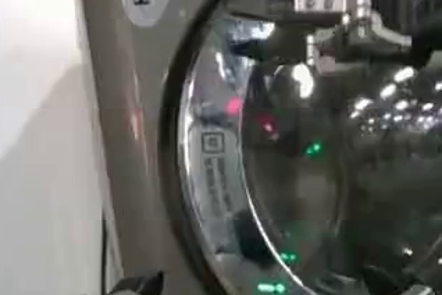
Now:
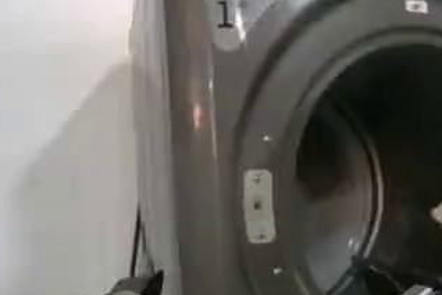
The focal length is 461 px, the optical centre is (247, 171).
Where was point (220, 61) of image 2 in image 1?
[139, 38]
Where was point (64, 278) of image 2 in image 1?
[37, 286]
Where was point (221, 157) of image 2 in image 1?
[151, 134]
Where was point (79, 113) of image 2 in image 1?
[36, 119]
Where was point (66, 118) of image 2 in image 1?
[22, 126]
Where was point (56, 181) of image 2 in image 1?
[19, 190]
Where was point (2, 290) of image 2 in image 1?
out of view
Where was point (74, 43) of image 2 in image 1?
[23, 50]
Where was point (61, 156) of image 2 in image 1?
[22, 164]
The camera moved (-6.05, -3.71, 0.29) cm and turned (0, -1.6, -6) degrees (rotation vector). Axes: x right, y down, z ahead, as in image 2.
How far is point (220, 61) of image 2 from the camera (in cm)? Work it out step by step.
In image 1: (139, 38)
Lens distortion: small
Corrected for the turn = (139, 38) rotated by (0, 1.6, 6) degrees = (167, 29)
Parallax in x = 167 - 220 = -53 px
Pixels from centre = 167 - 247 = -80 px
Depth = (focal length * move right - pixels from centre * move ahead) / parallax = (461 * (-6.05) - (-80) * 0.29) / (-53) = (-2789.05 - (-23.2)) / (-53) = -2765.85 / (-53) = 52.2 cm
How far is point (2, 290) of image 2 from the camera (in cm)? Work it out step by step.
In image 1: out of view, so can't triangulate
Estimated depth ≈ 111.2 cm
